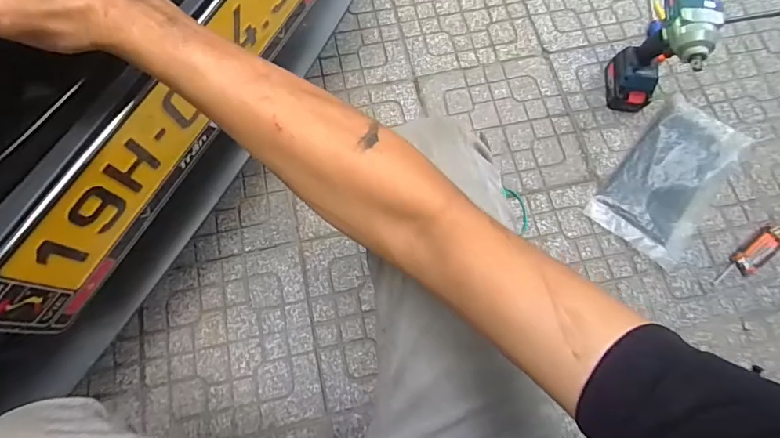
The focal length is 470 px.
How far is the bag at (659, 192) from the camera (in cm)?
92.4
